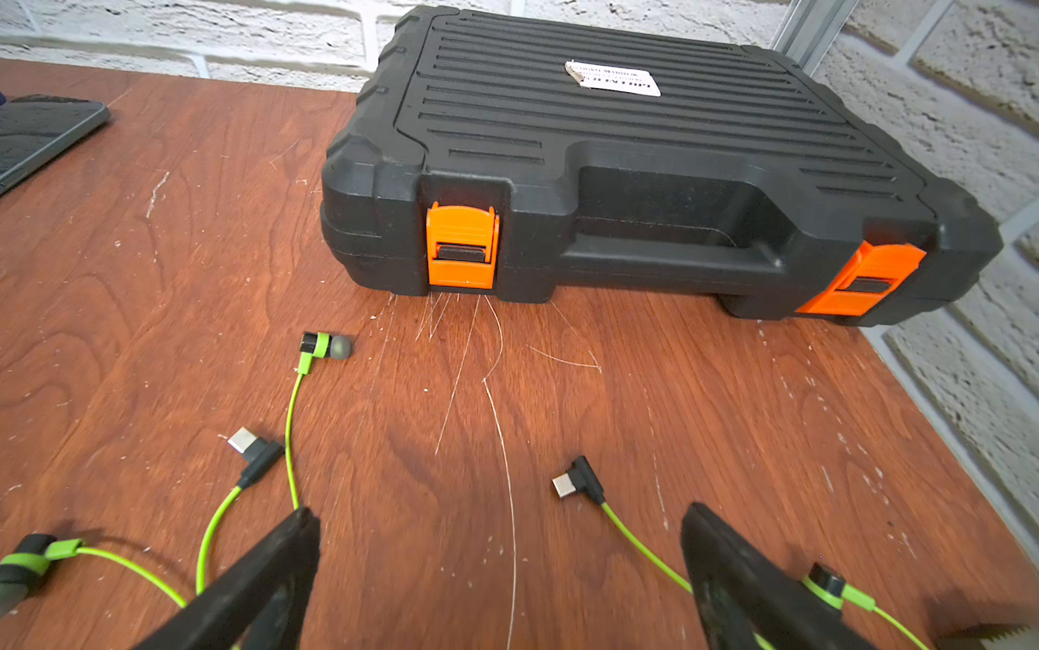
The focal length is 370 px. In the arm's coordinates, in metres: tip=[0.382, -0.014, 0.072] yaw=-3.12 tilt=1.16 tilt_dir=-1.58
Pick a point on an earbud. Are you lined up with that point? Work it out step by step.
Earbud: at (319, 344)
Where the gripper would land if lowered vertically: (491, 565)
Offset right in the picture ≈ -0.087 m
Offset up in the picture ≈ 0.085 m
Picture right, in the arm's axes = (cos(yaw), sin(yaw)) = (cos(-3.12), sin(-3.12)) = (-1.000, -0.022)
Picture up, in the arm's axes = (-sin(yaw), cos(yaw)) = (0.022, -1.000)
Move = offset right × picture right + offset up × picture up = -0.087 × (-1.000, -0.022) + 0.085 × (0.022, -1.000) = (0.089, -0.083) m
New position = tip + move = (0.382, -0.014) + (0.089, -0.083) = (0.471, -0.097) m
Length of the move = √(0.089² + (-0.083)²) = 0.122 m
Lined up (within 0.02 m)? 0.122 ≥ 0.02, so no
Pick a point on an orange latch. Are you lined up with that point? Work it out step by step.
Orange latch: at (460, 228)
Where the gripper would land if lowered vertically: (491, 565)
Offset right in the picture ≈ -0.020 m
Offset up in the picture ≈ 0.119 m
Picture right, in the arm's axes = (cos(yaw), sin(yaw)) = (cos(-3.12), sin(-3.12)) = (-1.000, -0.022)
Picture up, in the arm's axes = (-sin(yaw), cos(yaw)) = (0.022, -1.000)
Move = offset right × picture right + offset up × picture up = -0.020 × (-1.000, -0.022) + 0.119 × (0.022, -1.000) = (0.023, -0.119) m
New position = tip + move = (0.382, -0.014) + (0.023, -0.119) = (0.405, -0.133) m
Length of the move = √(0.023² + (-0.119)²) = 0.121 m
Lined up (within 0.02 m)? 0.121 ≥ 0.02, so no
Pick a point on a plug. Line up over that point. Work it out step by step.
Plug: at (261, 452)
Where the gripper would land if lowered vertically: (491, 565)
Offset right in the picture ≈ -0.097 m
Offset up in the picture ≈ 0.035 m
Picture right, in the arm's axes = (cos(yaw), sin(yaw)) = (cos(-3.12), sin(-3.12)) = (-1.000, -0.022)
Picture up, in the arm's axes = (-sin(yaw), cos(yaw)) = (0.022, -1.000)
Move = offset right × picture right + offset up × picture up = -0.097 × (-1.000, -0.022) + 0.035 × (0.022, -1.000) = (0.098, -0.033) m
New position = tip + move = (0.382, -0.014) + (0.098, -0.033) = (0.480, -0.047) m
Length of the move = √(0.098² + (-0.033)²) = 0.103 m
Already lined up (within 0.02 m)? 0.103 ≥ 0.02, so no
